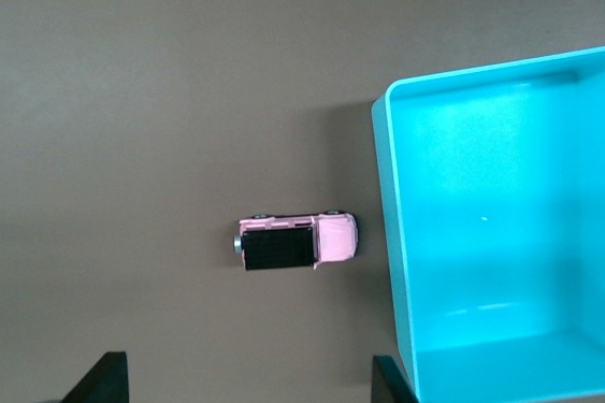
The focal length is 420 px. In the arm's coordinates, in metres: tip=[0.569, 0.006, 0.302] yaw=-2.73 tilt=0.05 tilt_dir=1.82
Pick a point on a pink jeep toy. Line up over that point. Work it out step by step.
Pink jeep toy: pixel (286, 241)
Spot straight below the gripper: (269, 227)
Error right in the image ~ 0.017 m
Error up in the image ~ -0.014 m
Image right, in the arm's axes = (cos(yaw), sin(yaw)) = (cos(-2.73), sin(-2.73)) = (-0.916, -0.400)
Image up, in the arm's axes = (-sin(yaw), cos(yaw)) = (0.400, -0.916)
Move = error right * image right + error up * image up = 0.017 * (-0.916, -0.400) + (-0.014) * (0.400, -0.916) = (-0.021, 0.006) m
Goal = tip + move = (0.569, 0.006) + (-0.021, 0.006) = (0.548, 0.012) m
Distance to move = sqrt((-0.021)**2 + 0.006**2) = 0.022 m
Lined up before moving (within 0.02 m)? 0.022 >= 0.02, so no
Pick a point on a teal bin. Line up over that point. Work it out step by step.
Teal bin: pixel (499, 155)
Spot straight below the gripper: (269, 227)
Error right in the image ~ 0.252 m
Error up in the image ~ 0.069 m
Image right, in the arm's axes = (cos(yaw), sin(yaw)) = (cos(-2.73), sin(-2.73)) = (-0.916, -0.400)
Image up, in the arm's axes = (-sin(yaw), cos(yaw)) = (0.400, -0.916)
Move = error right * image right + error up * image up = 0.252 * (-0.916, -0.400) + 0.069 * (0.400, -0.916) = (-0.203, -0.164) m
Goal = tip + move = (0.569, 0.006) + (-0.203, -0.164) = (0.366, -0.158) m
Distance to move = sqrt((-0.203)**2 + (-0.164)**2) = 0.261 m
Lined up before moving (within 0.02 m)? 0.261 >= 0.02, so no
